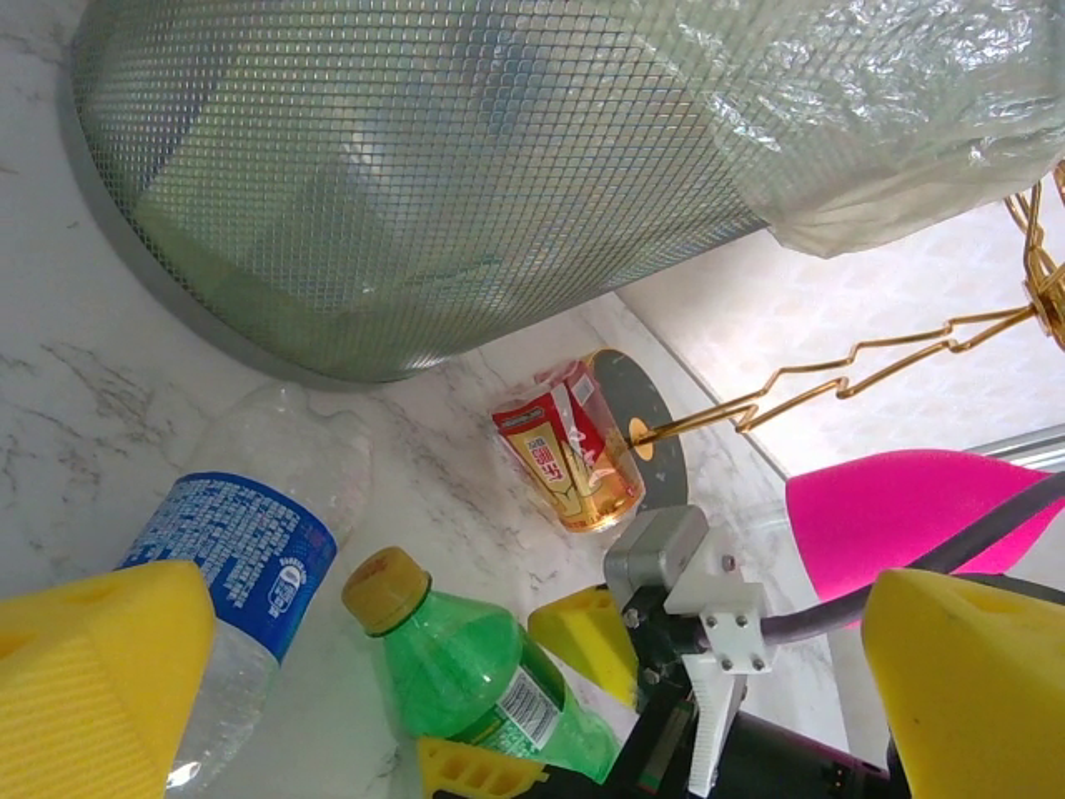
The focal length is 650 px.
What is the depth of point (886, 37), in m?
0.133
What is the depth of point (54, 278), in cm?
22.5
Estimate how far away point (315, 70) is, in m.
0.175
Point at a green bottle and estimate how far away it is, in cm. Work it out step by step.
Position in the image: (471, 678)
Endpoints: (411, 733), (526, 634)
Size in pixels = √((526 - 411)² + (733 - 634)²) = 152 px
Actual size ≈ 5.6 cm
Depth = focal length · actual size / size in pixels = 650 · 5.6 / 152 = 23.9 cm
